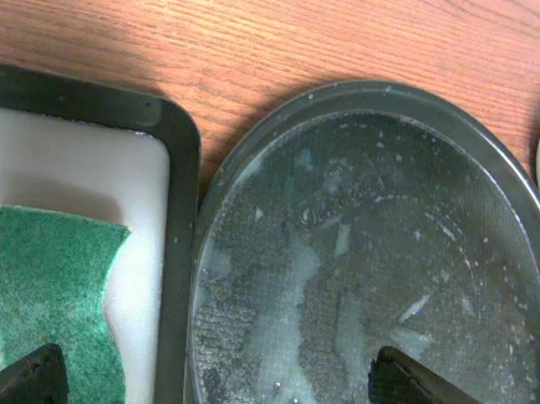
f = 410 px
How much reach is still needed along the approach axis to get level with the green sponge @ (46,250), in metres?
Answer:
0.092 metres.
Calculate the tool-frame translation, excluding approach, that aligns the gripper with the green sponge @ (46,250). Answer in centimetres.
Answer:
8.0 centimetres to the left, 2.1 centimetres down.
